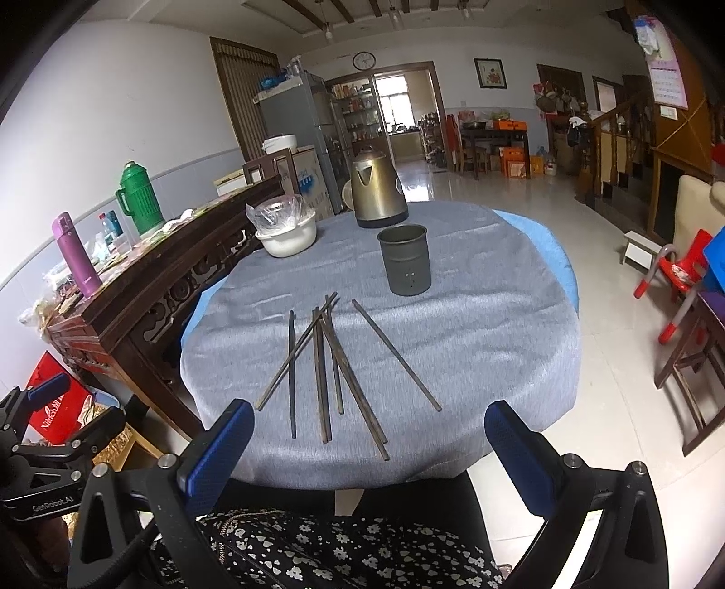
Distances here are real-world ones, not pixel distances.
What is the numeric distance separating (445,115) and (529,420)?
4.674m

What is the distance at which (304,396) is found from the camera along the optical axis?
1.110ft

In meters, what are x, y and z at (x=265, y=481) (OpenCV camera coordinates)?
(-0.127, 0.202, 0.290)

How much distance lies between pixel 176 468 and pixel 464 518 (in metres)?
0.271

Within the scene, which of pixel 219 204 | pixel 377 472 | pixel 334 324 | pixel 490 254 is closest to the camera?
pixel 377 472

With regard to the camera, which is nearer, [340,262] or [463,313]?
[463,313]

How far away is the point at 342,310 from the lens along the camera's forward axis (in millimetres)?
468

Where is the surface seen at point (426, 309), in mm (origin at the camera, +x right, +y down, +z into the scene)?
(89, -16, 414)

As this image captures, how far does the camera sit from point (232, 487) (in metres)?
0.316

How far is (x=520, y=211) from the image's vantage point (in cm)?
215.2

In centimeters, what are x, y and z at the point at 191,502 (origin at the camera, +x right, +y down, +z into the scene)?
(-5.0, 5.3, 5.6)

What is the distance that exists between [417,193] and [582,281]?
7.802 ft

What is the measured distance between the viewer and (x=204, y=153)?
167.8 cm

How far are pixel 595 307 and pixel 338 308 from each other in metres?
1.345

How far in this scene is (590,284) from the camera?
1.206 m

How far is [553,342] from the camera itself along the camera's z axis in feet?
0.999

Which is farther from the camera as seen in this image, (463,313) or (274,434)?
(463,313)

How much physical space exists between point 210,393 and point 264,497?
180 millimetres

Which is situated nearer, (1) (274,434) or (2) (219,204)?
(1) (274,434)

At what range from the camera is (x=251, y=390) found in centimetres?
36.5

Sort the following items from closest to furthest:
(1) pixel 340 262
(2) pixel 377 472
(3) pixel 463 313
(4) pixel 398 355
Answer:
1. (2) pixel 377 472
2. (4) pixel 398 355
3. (3) pixel 463 313
4. (1) pixel 340 262

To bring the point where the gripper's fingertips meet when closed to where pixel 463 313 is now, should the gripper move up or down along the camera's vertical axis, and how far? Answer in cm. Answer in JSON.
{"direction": "up", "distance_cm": 4.6}

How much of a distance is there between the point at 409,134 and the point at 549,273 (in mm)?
4806

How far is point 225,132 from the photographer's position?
188.9 cm

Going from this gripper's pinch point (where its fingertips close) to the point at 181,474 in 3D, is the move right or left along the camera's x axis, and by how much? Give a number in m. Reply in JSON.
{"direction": "left", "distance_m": 0.056}

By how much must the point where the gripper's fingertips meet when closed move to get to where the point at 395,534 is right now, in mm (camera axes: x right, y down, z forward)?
(23, 143, 53)

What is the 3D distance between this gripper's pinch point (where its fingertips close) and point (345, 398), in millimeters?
205
